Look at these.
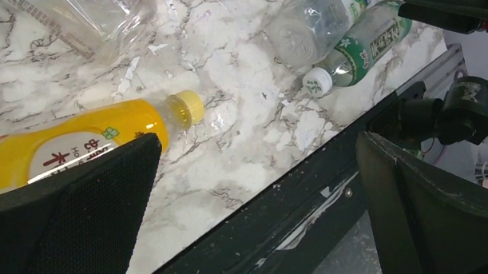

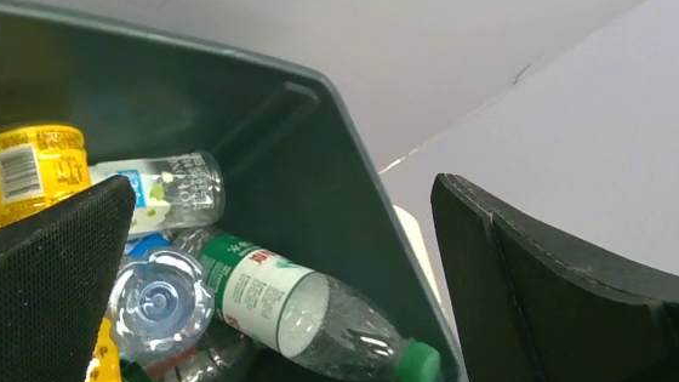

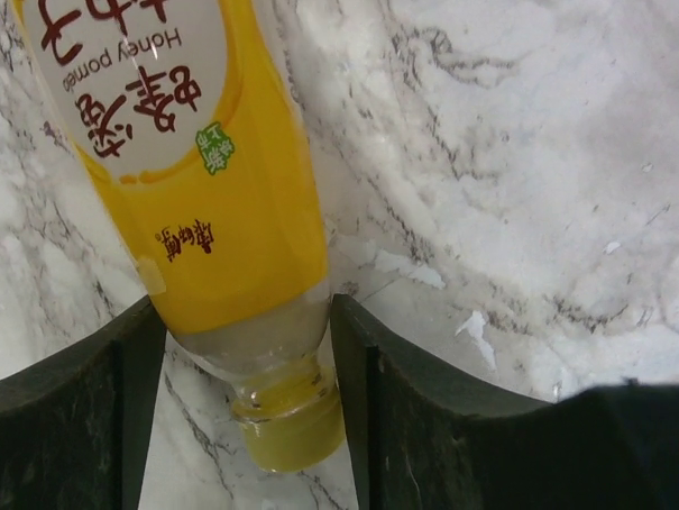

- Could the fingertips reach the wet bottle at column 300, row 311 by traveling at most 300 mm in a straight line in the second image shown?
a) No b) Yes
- b
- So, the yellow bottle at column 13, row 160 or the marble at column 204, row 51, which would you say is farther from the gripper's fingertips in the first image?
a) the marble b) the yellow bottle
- a
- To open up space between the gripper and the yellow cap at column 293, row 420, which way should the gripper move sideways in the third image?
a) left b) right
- a
